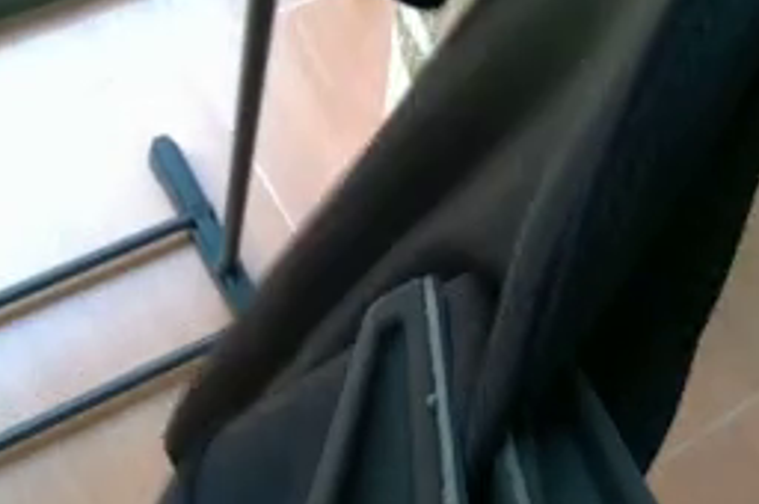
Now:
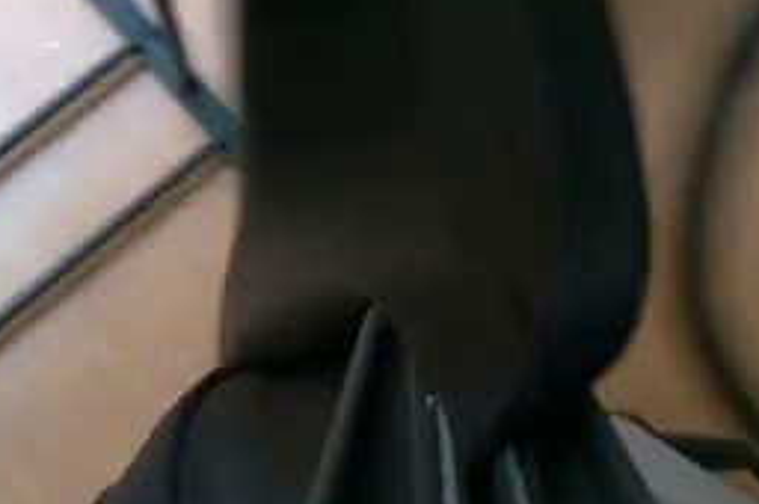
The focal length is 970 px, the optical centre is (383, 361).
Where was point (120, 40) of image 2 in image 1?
[175, 213]
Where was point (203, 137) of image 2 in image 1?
[229, 317]
